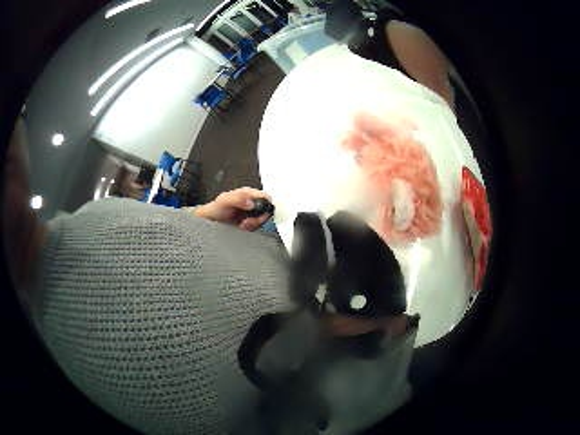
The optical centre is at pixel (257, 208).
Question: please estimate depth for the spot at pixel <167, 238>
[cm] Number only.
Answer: 13.1

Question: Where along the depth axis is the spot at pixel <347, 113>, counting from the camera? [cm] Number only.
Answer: 21.6

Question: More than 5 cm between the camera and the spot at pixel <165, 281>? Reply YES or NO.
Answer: YES.

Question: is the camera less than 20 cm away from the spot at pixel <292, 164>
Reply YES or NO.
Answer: NO.

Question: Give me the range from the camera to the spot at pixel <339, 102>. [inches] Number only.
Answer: 9.0

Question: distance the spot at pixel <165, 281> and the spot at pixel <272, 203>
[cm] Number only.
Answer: 22.6

